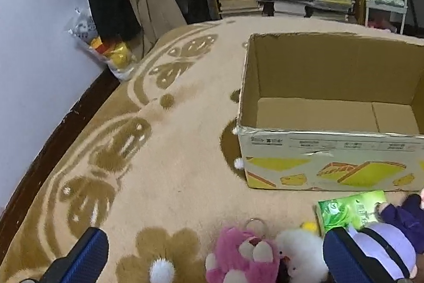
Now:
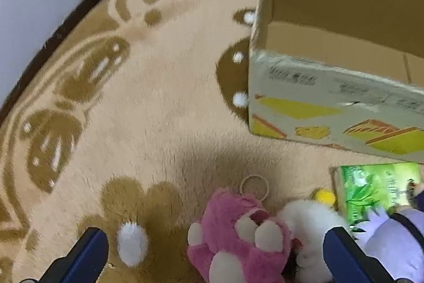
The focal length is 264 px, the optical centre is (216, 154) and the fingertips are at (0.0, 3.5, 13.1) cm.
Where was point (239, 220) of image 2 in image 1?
[241, 245]
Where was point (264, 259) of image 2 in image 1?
[261, 268]
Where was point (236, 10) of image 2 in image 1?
[233, 91]
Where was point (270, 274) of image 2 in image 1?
[266, 280]
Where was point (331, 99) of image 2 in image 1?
[297, 152]
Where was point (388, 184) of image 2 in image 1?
[358, 209]
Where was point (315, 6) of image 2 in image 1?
[292, 81]
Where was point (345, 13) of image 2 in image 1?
[317, 82]
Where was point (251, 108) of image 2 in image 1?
[246, 168]
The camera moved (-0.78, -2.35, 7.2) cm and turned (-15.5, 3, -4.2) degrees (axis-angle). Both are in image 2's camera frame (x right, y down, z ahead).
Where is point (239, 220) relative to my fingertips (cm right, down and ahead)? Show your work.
Same point in image 1: (241, 245)
Lens distortion: too large to triangulate
Depth by eye ≈ 16.2 cm
Right of the camera = (x − centre x) × depth ÷ focal length = (239 − 216) × 16.2 ÷ 264 = 1.4 cm
Down from the camera = (y − centre y) × depth ÷ focal length = (220 − 154) × 16.2 ÷ 264 = 4.0 cm
Offset = (right, down, depth) − fingertips = (1.4, 4.0, 16.2) − (0.0, 3.5, 13.1) = (1.4, 0.5, 3.1) cm
Between the fingers? no
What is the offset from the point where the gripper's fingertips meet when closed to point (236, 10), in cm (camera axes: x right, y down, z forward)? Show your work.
Same point in image 1: (233, 91)
Lens distortion: too large to triangulate
Depth by eye ≈ 28.9 cm
Right of the camera ≈ 2.5 cm
Down from the camera ≈ -17.7 cm
Offset = (right, down, depth) − fingertips = (2.5, -17.7, 28.9) − (0.0, 3.5, 13.1) = (2.5, -21.2, 15.8) cm
Between the fingers? no
